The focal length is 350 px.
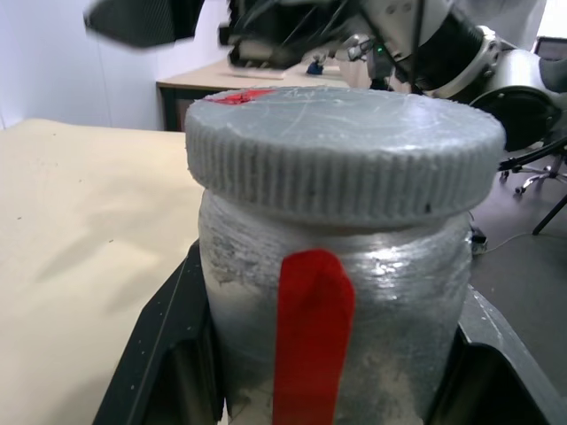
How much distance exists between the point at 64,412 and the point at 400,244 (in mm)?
243

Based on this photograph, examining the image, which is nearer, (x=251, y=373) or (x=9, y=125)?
(x=251, y=373)

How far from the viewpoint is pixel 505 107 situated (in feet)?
0.847

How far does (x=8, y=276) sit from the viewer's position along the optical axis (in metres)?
0.304

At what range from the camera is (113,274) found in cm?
31.6

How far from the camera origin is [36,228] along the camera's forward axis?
37.1cm

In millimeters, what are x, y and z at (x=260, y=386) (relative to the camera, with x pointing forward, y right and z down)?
(61, -4, 30)

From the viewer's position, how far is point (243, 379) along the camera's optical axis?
2.46 inches

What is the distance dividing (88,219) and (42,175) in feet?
0.536

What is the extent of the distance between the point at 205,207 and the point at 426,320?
42mm

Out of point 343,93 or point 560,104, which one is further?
point 560,104

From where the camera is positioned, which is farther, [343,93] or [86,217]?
[86,217]

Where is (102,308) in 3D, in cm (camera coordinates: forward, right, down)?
(27.9, -14.7, 7.7)

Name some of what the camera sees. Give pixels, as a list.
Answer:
- lid [341, 148]

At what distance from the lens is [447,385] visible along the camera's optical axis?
0.206 feet

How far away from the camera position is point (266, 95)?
0.072 m

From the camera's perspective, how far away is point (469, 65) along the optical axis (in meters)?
0.256

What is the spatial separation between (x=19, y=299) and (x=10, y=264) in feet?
0.185
